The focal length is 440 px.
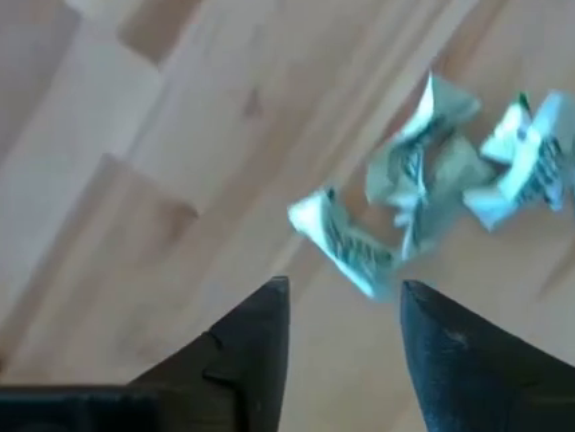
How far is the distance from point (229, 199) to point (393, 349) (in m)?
0.101

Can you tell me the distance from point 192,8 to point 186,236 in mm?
90

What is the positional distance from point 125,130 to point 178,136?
0.069ft

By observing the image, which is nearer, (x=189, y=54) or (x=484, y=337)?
(x=484, y=337)

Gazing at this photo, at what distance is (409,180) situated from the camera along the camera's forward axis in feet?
0.567

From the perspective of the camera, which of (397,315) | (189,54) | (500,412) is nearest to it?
(500,412)

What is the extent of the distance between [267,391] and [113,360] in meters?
0.144

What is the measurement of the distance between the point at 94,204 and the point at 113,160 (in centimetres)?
2.0

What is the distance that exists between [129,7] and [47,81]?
0.141ft

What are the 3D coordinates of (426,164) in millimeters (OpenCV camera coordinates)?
(58, -21, 177)

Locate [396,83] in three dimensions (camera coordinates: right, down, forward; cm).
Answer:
(4.5, -5.4, 17.7)

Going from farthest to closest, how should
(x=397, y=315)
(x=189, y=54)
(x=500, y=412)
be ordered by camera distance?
(x=397, y=315)
(x=189, y=54)
(x=500, y=412)

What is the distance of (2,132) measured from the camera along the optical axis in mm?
177

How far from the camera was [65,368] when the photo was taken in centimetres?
19.4

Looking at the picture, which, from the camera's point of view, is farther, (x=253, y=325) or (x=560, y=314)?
(x=560, y=314)

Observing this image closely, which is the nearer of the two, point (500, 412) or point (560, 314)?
point (500, 412)

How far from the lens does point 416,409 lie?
0.202m

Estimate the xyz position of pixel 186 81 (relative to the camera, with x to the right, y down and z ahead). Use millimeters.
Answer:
(-40, -53, 175)

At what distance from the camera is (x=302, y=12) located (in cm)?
17.2

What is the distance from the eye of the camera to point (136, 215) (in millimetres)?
183

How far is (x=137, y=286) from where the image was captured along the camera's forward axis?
0.618 feet

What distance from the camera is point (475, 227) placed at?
18.7 cm

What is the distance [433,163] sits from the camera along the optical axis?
0.585ft
